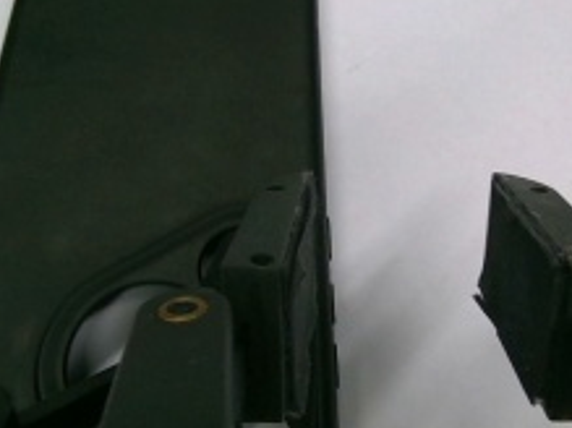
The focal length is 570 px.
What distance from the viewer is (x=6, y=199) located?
0.433 ft

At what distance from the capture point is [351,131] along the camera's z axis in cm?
15.2

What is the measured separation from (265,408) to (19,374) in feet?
0.203

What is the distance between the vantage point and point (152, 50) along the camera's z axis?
0.491ft

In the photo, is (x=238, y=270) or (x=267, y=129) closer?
(x=238, y=270)

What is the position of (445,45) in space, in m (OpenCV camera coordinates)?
(0.048, -0.051, 0.166)

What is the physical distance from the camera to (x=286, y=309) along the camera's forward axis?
0.255ft

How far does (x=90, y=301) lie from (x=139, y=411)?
0.069 metres

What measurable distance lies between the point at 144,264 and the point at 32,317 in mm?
24

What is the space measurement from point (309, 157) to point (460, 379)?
6.3cm

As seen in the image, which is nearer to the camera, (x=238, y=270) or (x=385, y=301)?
(x=238, y=270)

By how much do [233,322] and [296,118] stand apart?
76 mm

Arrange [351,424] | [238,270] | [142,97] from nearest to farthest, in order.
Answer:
[238,270] → [351,424] → [142,97]

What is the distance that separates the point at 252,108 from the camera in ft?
0.469

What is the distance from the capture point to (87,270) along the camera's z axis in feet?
0.413

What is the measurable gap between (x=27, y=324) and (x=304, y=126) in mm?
74

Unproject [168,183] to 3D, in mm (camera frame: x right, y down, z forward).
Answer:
(-26, -7, 134)

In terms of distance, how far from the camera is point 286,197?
0.097 meters

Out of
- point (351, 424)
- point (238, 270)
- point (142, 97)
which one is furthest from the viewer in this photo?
point (142, 97)

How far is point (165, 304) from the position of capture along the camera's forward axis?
0.077 meters

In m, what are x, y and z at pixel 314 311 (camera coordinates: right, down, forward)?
(0.005, 0.018, 0.104)

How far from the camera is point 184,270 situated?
4.91 inches
